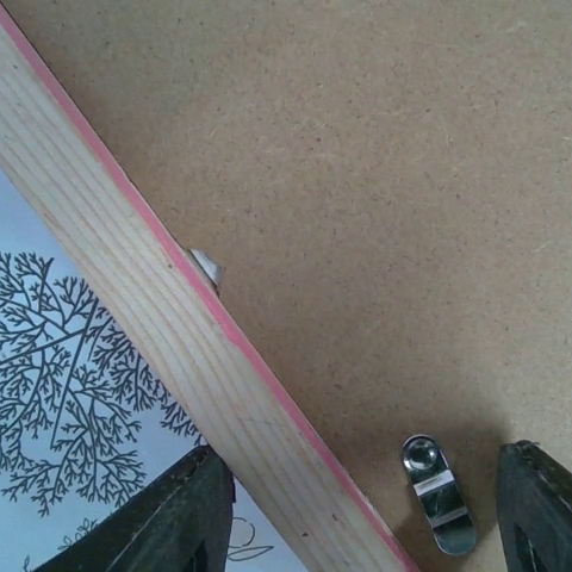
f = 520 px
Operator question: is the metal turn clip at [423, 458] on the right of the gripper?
yep
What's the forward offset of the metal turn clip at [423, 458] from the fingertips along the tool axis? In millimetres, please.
about 7 mm
